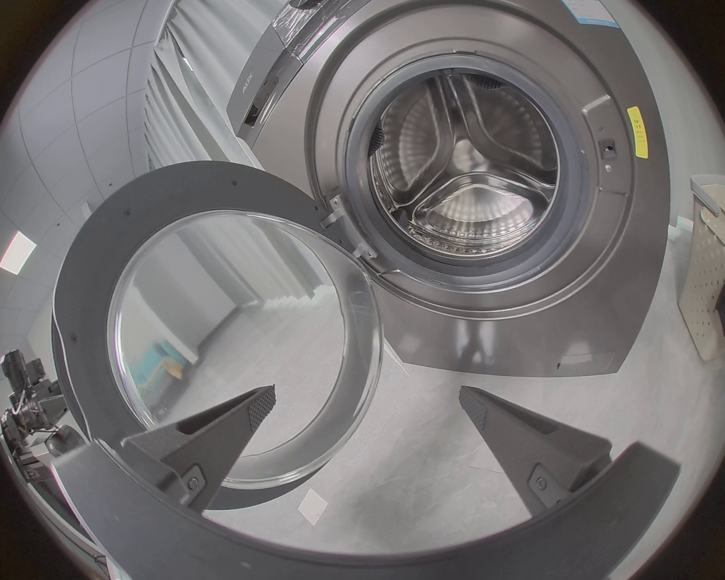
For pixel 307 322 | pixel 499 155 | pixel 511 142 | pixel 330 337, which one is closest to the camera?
pixel 511 142

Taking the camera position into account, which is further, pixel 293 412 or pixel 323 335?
pixel 323 335

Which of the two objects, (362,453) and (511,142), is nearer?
(511,142)

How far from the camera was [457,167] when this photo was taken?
0.412 m

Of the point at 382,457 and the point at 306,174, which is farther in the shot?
the point at 382,457

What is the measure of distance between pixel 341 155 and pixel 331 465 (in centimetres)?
73.5

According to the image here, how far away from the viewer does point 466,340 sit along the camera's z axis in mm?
373

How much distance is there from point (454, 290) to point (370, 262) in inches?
6.42

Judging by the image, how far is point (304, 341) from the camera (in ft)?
3.663

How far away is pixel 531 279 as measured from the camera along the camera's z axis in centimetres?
21.8

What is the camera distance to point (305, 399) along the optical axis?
731 mm

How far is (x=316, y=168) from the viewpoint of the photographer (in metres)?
0.290

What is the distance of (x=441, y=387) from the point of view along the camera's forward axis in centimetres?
48.9

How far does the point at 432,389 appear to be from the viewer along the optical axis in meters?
0.500

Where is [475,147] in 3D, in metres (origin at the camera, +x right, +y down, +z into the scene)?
(0.258, -0.327, 0.353)

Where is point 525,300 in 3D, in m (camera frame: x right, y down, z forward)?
(0.247, 0.016, 0.247)

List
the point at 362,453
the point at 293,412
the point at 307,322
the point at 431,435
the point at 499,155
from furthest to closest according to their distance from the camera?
1. the point at 307,322
2. the point at 293,412
3. the point at 362,453
4. the point at 431,435
5. the point at 499,155

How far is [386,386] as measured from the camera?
23.42 inches

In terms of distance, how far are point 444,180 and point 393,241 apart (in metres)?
0.279

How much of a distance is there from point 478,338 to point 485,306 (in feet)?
0.301

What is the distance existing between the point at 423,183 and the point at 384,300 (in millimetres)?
343

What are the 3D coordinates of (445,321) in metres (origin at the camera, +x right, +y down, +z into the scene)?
(0.163, 0.062, 0.371)

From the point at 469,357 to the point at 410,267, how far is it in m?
0.265
